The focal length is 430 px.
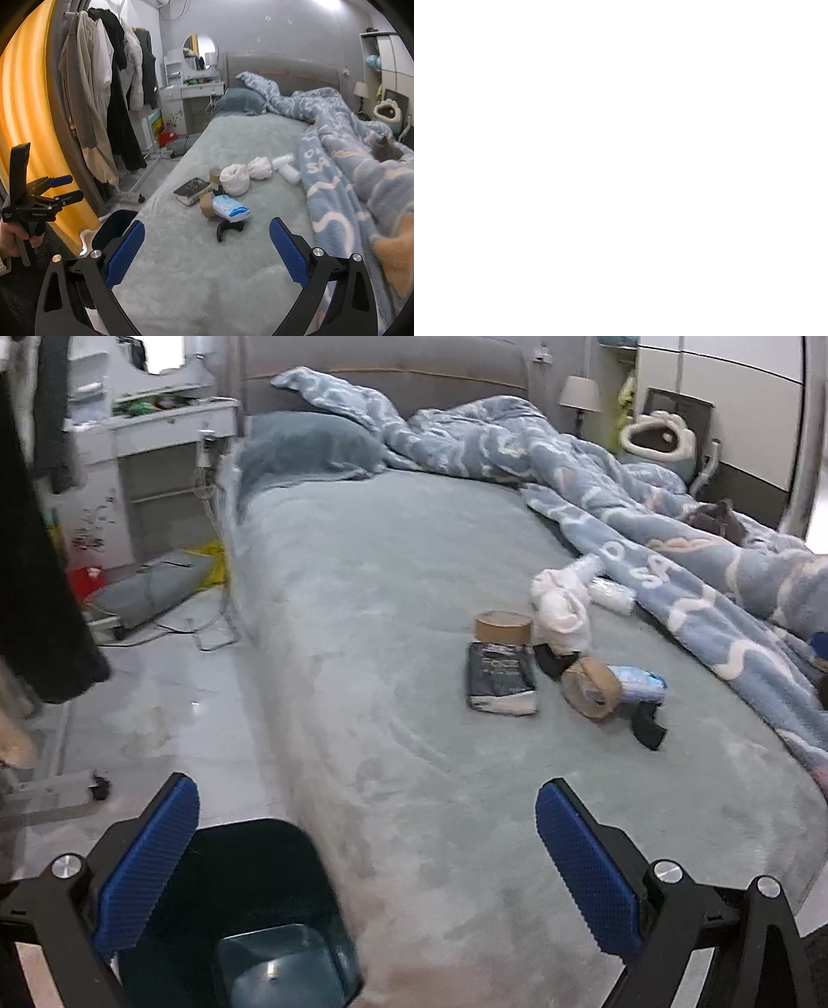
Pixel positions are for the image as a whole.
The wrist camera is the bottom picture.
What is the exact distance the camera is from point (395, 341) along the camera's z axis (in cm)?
148.1

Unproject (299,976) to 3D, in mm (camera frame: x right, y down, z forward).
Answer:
(-145, 432, 469)

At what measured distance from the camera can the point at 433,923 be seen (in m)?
0.20

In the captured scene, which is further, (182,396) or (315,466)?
(182,396)

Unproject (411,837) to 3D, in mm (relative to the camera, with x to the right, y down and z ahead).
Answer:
(0, 100, 245)

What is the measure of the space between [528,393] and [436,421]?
751 mm

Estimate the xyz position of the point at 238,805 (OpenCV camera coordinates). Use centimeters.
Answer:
(-31.8, 25.1, 71.2)

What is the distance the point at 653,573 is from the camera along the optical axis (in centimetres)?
47.9

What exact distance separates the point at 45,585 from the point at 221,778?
1.620 feet

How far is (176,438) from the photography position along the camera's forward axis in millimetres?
1199

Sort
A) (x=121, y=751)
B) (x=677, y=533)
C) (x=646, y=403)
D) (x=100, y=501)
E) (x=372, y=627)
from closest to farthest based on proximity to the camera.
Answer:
1. (x=372, y=627)
2. (x=677, y=533)
3. (x=121, y=751)
4. (x=100, y=501)
5. (x=646, y=403)

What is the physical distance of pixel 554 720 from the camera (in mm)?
311

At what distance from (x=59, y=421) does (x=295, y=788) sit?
3.246 ft

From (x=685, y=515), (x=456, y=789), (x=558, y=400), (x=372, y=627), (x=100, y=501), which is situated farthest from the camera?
(x=558, y=400)

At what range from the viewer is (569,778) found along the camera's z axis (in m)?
0.27

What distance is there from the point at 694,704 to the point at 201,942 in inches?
26.40

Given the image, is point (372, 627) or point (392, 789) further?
point (372, 627)

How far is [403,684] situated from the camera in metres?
0.34

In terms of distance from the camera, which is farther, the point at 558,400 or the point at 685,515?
the point at 558,400

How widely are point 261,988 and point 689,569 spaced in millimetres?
817

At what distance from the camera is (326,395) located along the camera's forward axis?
3.789 ft

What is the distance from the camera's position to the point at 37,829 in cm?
55.4

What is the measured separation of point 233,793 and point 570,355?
2826 millimetres
